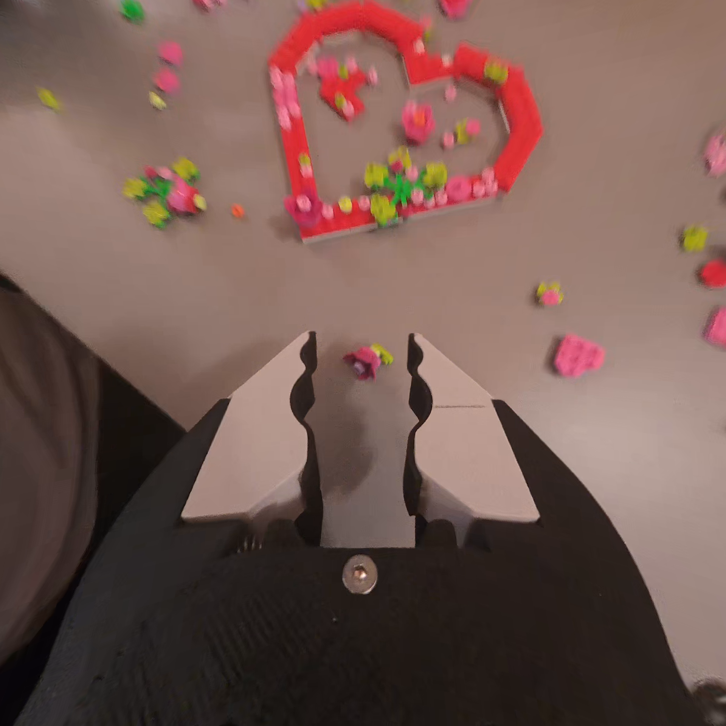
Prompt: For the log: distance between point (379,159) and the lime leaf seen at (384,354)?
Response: 5.4 in

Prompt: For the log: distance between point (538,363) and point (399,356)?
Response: 3.3 in

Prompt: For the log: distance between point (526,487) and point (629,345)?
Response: 6.9 in

